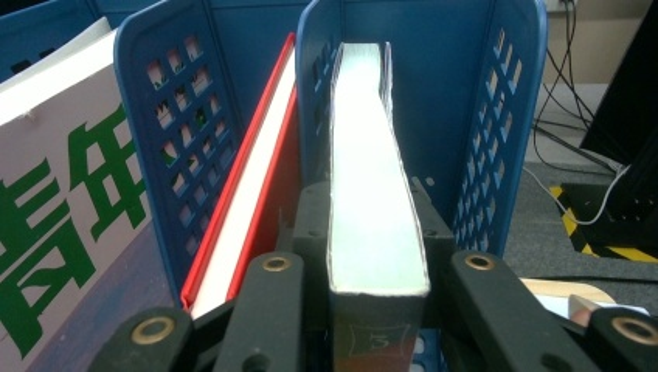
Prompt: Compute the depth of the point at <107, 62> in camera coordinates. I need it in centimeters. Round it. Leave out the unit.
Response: 14

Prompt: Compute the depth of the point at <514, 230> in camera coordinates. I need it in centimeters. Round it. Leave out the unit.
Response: 121

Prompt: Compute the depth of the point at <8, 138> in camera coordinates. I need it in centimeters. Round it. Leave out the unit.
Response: 11

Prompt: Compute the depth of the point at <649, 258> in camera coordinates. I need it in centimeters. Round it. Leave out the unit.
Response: 108

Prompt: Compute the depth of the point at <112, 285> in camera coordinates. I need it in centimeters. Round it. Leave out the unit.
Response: 15

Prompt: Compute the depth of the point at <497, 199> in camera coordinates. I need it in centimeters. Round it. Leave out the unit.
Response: 15

